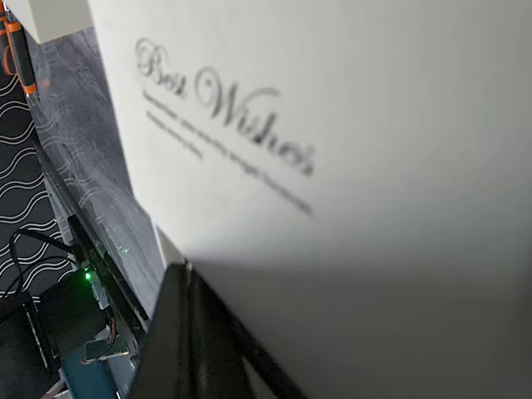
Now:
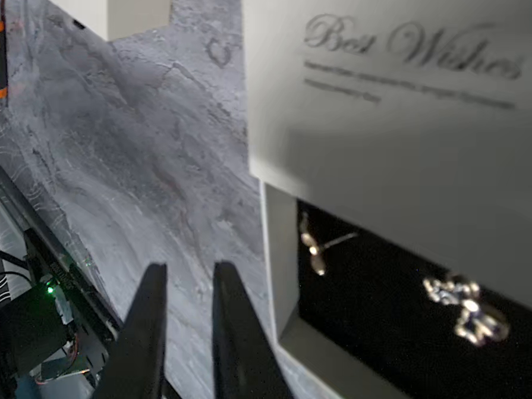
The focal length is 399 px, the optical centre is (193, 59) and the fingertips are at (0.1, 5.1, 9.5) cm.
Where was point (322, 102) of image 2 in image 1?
[162, 143]
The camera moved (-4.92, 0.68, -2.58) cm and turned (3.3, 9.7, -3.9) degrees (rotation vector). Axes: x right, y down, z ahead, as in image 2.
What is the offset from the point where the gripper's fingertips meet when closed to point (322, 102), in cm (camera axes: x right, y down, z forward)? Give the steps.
Same point in image 1: (162, 143)
Lens distortion: small
Corrected for the turn = (162, 143) rotated by (-3.3, -9.7, 3.9) degrees = (85, 165)
Parallax in x = 85 - 322 = -237 px
Pixels from centre = 85 - 193 = -108 px
Depth = (focal length * move right - pixels from centre * move ahead) / parallax = (399 * (-4.92) - (-108) * (-2.58)) / (-237) = (-1963.08 - 278.64) / (-237) = -2241.72 / (-237) = 9.5 cm
Right of the camera = (x - centre x) * depth / focal length = (322 - 193) * 9.5 / 399 = 3.1 cm
Down from the camera = (y - centre y) * depth / focal length = (102 - 59) * 9.5 / 399 = 1.0 cm
From the fingertips = (right, down, depth) - fingertips = (3.1, 1.0, 9.5) - (0.1, 5.1, 9.5) = (3.0, -4.1, 0.0) cm
If I closed now, would that point be between the fingertips? no
